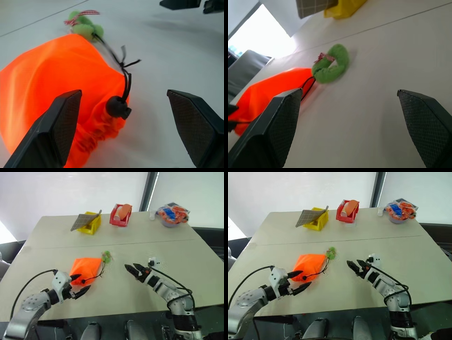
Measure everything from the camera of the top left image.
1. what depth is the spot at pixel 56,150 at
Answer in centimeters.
Somewhere near 6 centimeters.
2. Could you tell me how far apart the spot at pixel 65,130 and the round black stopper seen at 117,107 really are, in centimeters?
I'd say 4 centimeters.
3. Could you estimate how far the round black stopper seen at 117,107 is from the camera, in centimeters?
Its depth is about 10 centimeters.
